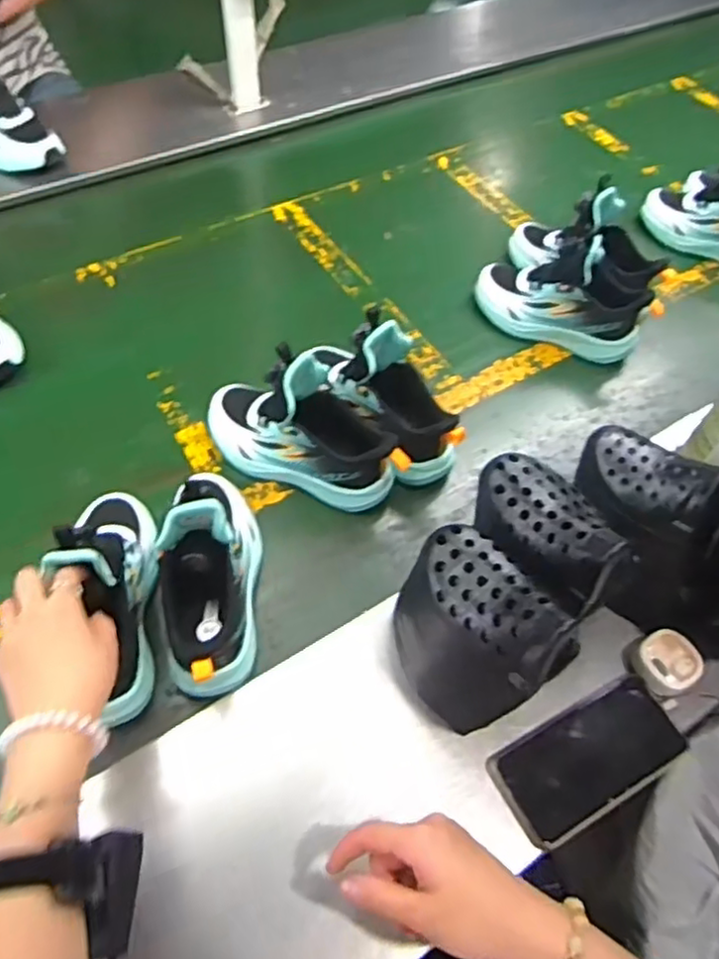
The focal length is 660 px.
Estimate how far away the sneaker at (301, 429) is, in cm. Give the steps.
Edges: (239, 384), (359, 513)
Real size across the line of sight: about 17.8 cm
Size in the image = sqrt((359 - 239)^2 + (513 - 384)^2) = 176 px
Distance from the camera = focal length * real size / size in the image = 660 * 17.8 / 176 = 66.8 cm
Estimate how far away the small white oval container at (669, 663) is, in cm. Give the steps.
Edges: (650, 633), (686, 691)
Real size across the line of sight: about 6.1 cm
Size in the image = sqrt((686 - 650)^2 + (691 - 633)^2) = 68 px
Distance from the camera = focal length * real size / size in the image = 660 * 6.1 / 68 = 59.2 cm
